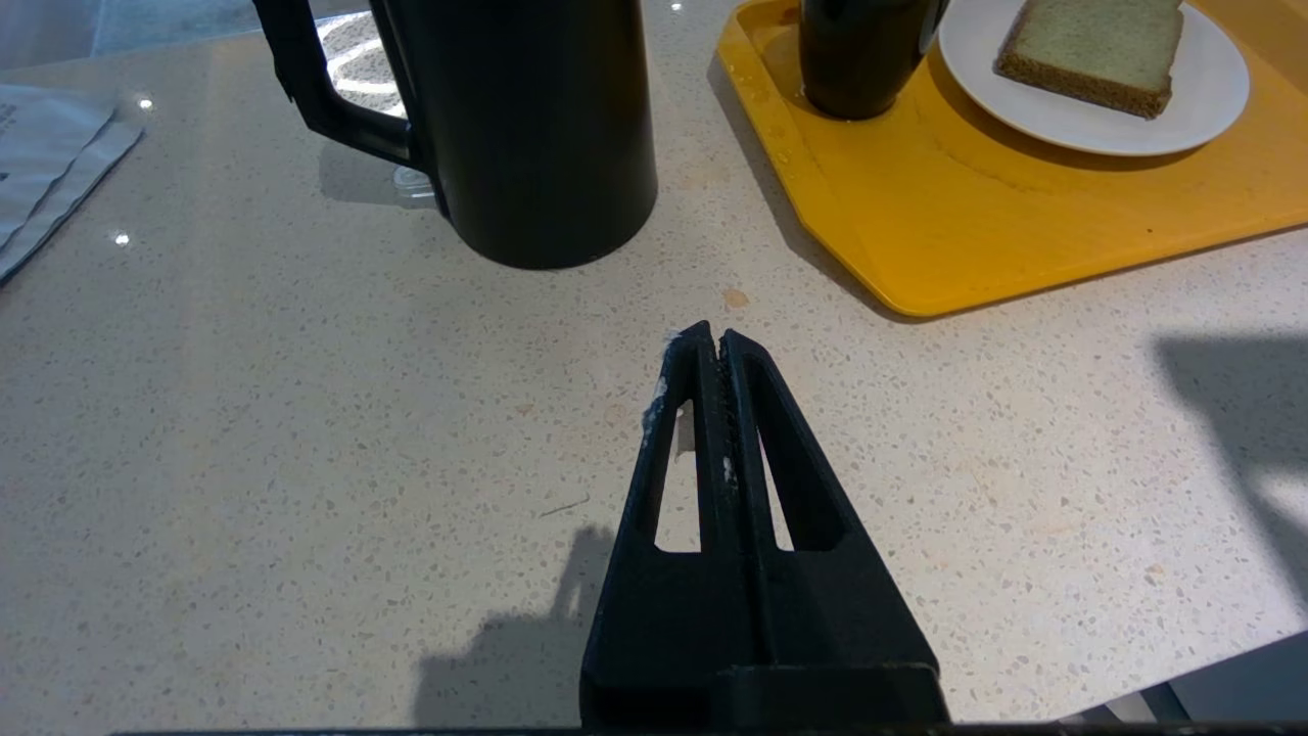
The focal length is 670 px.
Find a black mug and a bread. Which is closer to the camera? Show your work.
Black mug: at (865, 37), depth: about 39.5 cm
Bread: at (1087, 49), depth: about 45.1 cm
Compare the depths: 39.5 < 45.1
Answer: black mug
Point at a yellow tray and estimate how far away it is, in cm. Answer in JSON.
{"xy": [969, 216], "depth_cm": 41.3}
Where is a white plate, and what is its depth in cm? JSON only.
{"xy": [1065, 121], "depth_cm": 44.2}
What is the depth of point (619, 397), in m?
0.353
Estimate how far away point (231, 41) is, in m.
0.509
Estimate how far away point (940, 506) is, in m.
0.322
